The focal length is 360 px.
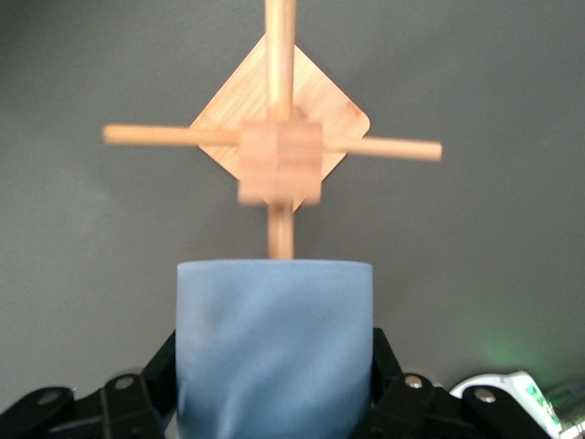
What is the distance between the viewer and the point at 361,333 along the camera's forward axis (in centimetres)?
10.8

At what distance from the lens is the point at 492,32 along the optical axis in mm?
419

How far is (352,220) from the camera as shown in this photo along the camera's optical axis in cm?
47.3

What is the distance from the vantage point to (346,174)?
45.5 centimetres

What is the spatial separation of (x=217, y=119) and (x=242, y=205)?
11.1cm

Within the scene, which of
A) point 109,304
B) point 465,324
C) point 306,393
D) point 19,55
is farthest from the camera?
point 465,324

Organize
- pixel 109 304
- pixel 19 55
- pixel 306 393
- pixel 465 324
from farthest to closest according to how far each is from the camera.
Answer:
pixel 465 324 > pixel 109 304 > pixel 19 55 > pixel 306 393

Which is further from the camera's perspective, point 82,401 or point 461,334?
point 461,334

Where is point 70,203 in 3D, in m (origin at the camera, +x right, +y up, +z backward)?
(-0.285, 0.022, -0.445)

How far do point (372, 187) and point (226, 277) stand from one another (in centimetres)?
38.7

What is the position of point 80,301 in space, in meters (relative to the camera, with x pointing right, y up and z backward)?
(-0.295, -0.111, -0.482)

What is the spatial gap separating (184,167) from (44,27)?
0.695 feet

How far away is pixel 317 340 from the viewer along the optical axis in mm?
98

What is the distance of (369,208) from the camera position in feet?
1.540

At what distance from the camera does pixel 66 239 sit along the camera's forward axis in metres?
0.458

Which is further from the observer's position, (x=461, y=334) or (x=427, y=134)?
(x=461, y=334)

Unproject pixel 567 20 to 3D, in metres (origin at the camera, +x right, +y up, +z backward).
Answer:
(0.325, 0.239, -0.420)

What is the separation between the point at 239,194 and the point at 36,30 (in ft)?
0.946

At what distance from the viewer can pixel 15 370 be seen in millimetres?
505

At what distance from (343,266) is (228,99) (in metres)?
0.358

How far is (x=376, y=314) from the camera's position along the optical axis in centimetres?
51.3

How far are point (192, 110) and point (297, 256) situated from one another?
0.228 meters
